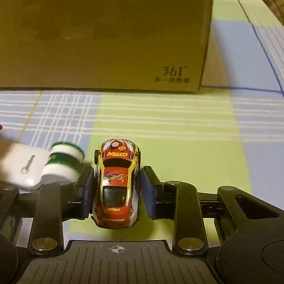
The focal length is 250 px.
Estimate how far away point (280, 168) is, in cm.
19.1
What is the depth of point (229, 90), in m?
0.27
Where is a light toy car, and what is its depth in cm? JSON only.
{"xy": [117, 184], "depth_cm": 12.3}
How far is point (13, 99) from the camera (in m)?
0.28
